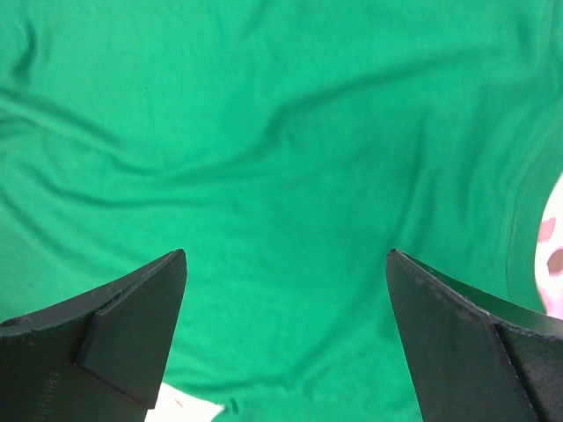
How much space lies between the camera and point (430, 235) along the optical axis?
244 millimetres

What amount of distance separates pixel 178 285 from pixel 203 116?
0.178m

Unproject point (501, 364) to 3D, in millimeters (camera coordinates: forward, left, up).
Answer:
(69, -43, -30)

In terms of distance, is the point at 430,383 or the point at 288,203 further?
the point at 288,203

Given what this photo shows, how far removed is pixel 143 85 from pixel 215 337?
231 mm

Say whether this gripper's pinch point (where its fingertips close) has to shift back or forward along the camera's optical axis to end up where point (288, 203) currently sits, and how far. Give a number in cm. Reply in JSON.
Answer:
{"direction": "forward", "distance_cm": 12.2}

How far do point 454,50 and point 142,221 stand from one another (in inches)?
11.11

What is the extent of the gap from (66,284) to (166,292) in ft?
1.045

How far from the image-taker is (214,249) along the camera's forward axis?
30.1 cm

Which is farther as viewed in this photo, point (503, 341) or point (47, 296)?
point (47, 296)

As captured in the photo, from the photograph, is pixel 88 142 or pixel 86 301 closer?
pixel 86 301

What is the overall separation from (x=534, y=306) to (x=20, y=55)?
476 mm

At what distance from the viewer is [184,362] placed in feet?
1.120

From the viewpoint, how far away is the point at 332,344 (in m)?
0.286

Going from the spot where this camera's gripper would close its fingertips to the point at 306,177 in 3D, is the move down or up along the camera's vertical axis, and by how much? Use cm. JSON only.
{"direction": "up", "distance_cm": 4.8}

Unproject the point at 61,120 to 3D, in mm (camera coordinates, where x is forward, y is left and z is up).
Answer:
(321, 214, 91)

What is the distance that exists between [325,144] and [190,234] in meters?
0.142

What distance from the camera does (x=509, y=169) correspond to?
0.725 ft

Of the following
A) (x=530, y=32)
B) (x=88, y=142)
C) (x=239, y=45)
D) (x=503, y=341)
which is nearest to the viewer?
(x=503, y=341)

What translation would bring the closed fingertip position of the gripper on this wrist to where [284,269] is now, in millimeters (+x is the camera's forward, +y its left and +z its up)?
(135, 2, -25)

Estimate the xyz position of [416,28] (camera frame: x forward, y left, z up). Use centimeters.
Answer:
(21.9, -8.2, 12.0)

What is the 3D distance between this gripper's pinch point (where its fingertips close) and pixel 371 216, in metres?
0.123

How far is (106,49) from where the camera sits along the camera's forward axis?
0.291 metres

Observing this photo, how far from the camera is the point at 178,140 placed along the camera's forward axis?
28.9cm

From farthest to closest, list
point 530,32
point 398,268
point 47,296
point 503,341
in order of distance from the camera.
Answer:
point 47,296
point 530,32
point 398,268
point 503,341

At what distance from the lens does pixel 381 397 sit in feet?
0.928

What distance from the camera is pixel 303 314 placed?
0.288 metres
